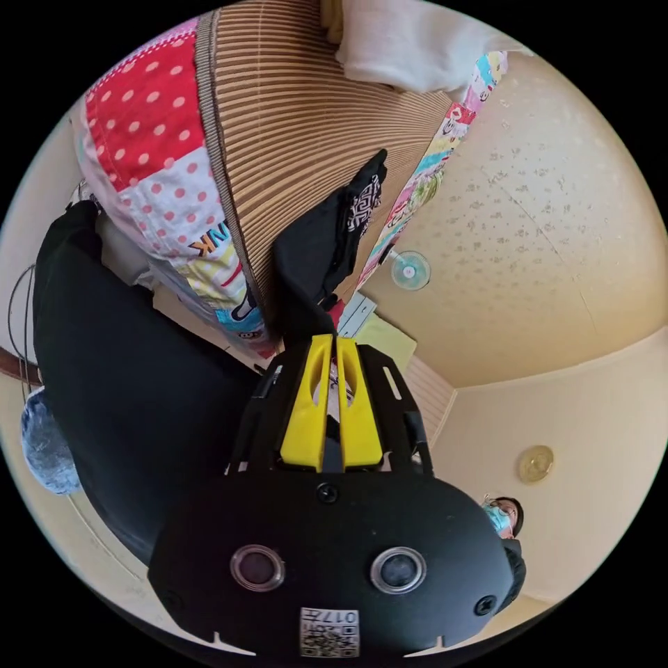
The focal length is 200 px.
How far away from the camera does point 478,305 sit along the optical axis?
1717 mm

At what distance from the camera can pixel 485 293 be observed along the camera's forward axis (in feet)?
5.099

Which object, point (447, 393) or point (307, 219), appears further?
point (447, 393)

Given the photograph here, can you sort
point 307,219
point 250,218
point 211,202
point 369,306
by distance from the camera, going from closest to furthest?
point 211,202, point 250,218, point 307,219, point 369,306

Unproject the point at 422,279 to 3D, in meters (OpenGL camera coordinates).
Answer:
(0.755, 0.548, -1.596)

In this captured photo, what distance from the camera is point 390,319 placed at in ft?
9.408

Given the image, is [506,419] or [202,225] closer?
[202,225]

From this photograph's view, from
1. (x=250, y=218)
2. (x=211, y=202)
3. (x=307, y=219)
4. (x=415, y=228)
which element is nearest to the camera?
(x=211, y=202)

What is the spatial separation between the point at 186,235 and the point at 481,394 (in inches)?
138.81

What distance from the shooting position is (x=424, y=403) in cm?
306.9

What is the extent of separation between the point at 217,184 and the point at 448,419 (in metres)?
3.767

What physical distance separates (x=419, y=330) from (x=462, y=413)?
5.216 feet

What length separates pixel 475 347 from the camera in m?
2.193

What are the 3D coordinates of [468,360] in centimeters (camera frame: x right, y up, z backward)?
(191.3, -27.0, -247.1)

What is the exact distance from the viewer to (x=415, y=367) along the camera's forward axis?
318.0cm

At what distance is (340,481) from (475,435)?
3.170 m

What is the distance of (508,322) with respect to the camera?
158.4 centimetres

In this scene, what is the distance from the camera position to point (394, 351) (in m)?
2.744

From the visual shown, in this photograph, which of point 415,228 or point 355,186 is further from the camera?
point 415,228

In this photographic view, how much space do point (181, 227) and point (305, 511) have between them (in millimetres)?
222

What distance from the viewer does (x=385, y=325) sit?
283.2cm

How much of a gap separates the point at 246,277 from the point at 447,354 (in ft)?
10.001

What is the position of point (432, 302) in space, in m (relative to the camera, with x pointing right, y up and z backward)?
(1.119, 0.456, -2.115)
